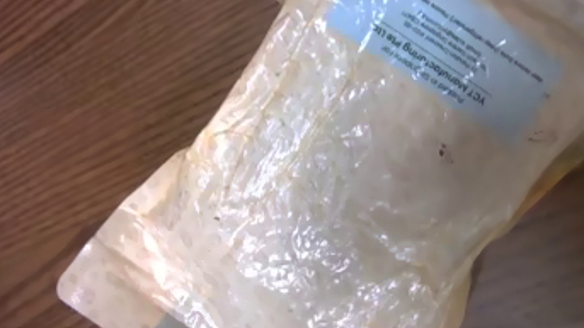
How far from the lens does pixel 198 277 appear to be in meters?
0.22

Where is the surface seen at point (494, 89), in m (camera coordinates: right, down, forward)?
(0.069, -0.026, 0.184)

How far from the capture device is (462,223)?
19.4 centimetres

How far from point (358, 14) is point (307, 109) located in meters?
0.04

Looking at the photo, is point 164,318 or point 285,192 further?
point 164,318

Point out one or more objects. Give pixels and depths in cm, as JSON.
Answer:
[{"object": "bag", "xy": [373, 182], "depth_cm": 19.6}]

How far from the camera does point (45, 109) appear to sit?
297 mm

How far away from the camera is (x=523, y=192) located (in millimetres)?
188

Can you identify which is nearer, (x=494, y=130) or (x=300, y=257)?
(x=494, y=130)

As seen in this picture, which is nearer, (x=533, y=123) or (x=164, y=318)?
(x=533, y=123)

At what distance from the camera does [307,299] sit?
21.0 cm

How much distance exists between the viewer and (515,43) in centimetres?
18.0

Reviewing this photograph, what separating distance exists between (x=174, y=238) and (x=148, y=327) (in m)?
0.04

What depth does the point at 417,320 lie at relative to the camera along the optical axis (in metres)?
0.20

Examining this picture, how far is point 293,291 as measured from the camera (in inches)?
8.30

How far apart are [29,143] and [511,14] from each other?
0.25 meters

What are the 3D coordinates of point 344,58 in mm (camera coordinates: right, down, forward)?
(18, -35, 187)

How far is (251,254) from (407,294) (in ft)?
0.20
